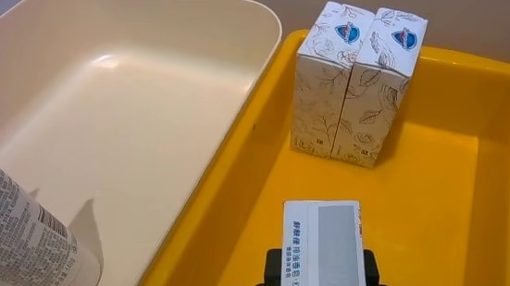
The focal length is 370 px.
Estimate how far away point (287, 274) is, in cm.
15.1
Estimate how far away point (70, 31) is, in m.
0.361
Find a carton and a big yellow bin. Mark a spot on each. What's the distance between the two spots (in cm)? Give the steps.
Carton: at (387, 56), depth ≈ 21.6 cm
Big yellow bin: at (442, 197), depth ≈ 28.1 cm
Difference across the image ≈ 10.4 cm
Depth difference = 28.1 - 21.6 = 6.5 cm
Straight-line distance = √(difference across the image² + depth difference²) = √(10.4² + 6.5²) = 12.3 cm
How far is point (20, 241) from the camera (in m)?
0.194
